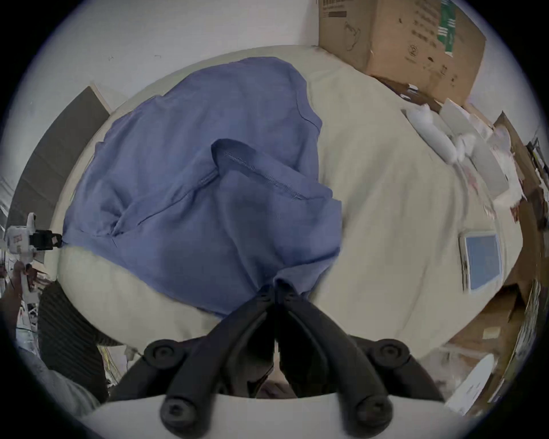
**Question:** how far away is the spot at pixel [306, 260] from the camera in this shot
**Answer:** 12.8 centimetres

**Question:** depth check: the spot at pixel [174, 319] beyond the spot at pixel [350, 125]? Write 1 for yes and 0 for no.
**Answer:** 0

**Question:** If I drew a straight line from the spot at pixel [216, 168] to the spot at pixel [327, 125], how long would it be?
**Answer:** 15.0 centimetres

